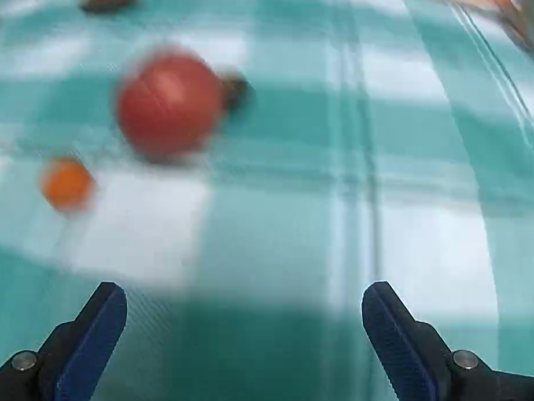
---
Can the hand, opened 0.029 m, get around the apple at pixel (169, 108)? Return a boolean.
False

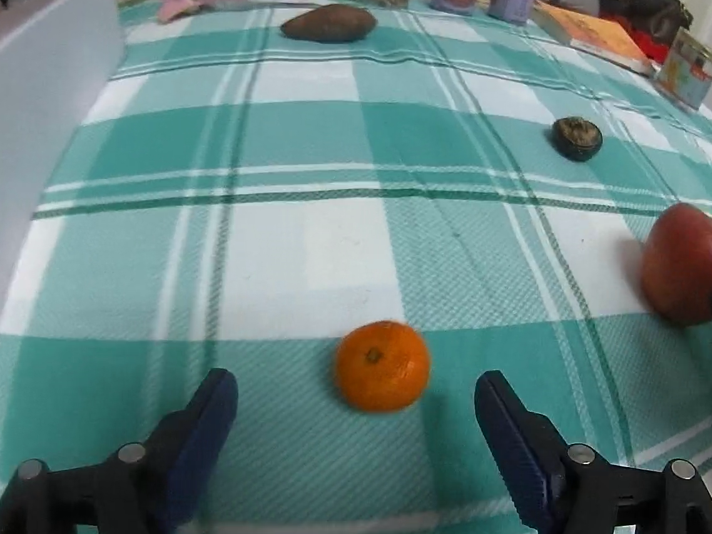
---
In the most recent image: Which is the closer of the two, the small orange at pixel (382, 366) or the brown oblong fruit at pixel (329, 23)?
The small orange is nearer.

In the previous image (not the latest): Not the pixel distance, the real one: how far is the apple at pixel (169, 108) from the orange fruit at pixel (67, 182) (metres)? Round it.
Somewhere around 0.08 m.

